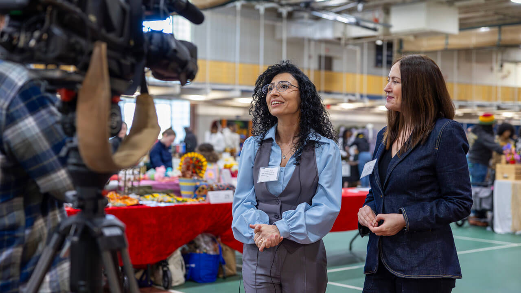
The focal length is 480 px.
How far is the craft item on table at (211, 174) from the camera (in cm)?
527.3
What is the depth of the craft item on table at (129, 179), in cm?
468.0
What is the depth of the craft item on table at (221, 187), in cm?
456.2
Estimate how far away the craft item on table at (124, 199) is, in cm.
396.7
